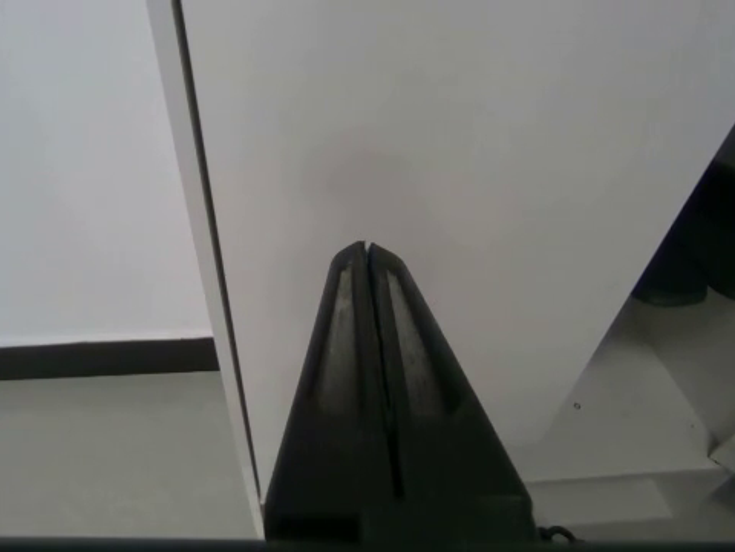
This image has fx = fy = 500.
What distance separates the surface at x=377, y=157 from the camera? Use a full sentence. The camera's distance to the surface at x=377, y=157 comes out to 19.8cm.
how far between the surface at x=602, y=187 and the surface at x=400, y=68
Use a full sentence. Between the surface at x=602, y=187 and the surface at x=400, y=68, the distance is 11.3cm.
Along the viewing direction, how far away is the surface at x=633, y=411? Use a full sentence. The depth of the surface at x=633, y=411 is 60.1cm.
What depth would a depth sensor at the camera report for the surface at x=362, y=63? Use a full sentence. The photo places the surface at x=362, y=63 at a depth of 17.0cm.
Pick the farther one: the surface at x=602, y=187 or the surface at x=400, y=68. Use a full sentence. Of the surface at x=602, y=187 and the surface at x=400, y=68, the camera is farther from the surface at x=602, y=187.
